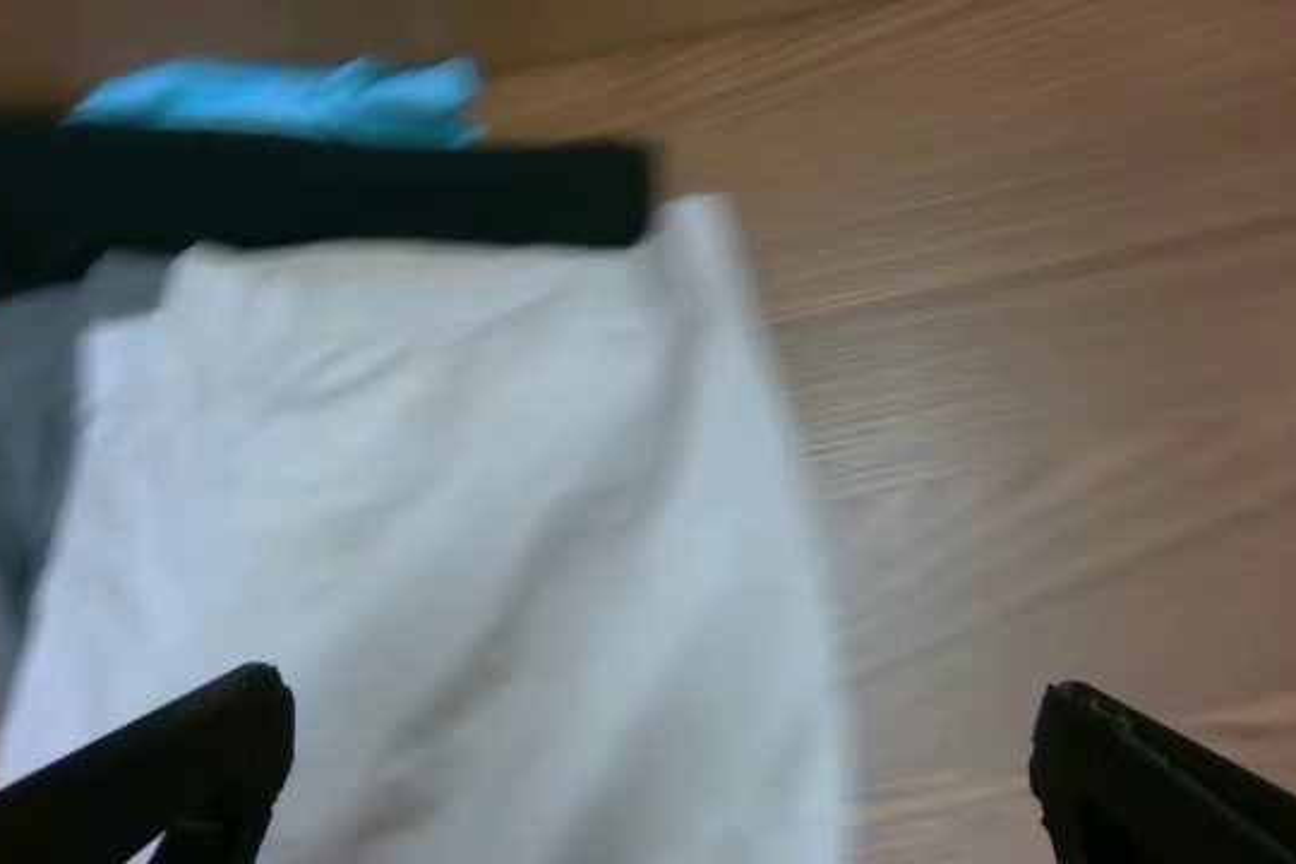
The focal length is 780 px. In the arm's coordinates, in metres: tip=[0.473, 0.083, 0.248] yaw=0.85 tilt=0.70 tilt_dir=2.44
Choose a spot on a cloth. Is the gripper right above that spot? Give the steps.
Cloth: pixel (438, 495)
Going straight down, the gripper lands at: (675, 656)
Gap right in the image: about -0.092 m
Gap up in the image: about 0.060 m
Image right, in the arm's axes = (cos(yaw), sin(yaw)) = (cos(0.85), sin(0.85)) = (0.660, 0.751)
Image up, in the arm's axes = (-sin(yaw), cos(yaw)) = (-0.751, 0.660)
Move = gap right * image right + gap up * image up = -0.092 * (0.660, 0.751) + 0.060 * (-0.751, 0.660) = (-0.106, -0.029) m
Target = tip + move = (0.473, 0.083) + (-0.106, -0.029) = (0.367, 0.054) m
Distance to move = sqrt((-0.106)^2 + (-0.029)^2) = 0.110 m
Lined up (within 0.02 m)? 0.110 >= 0.02, so no
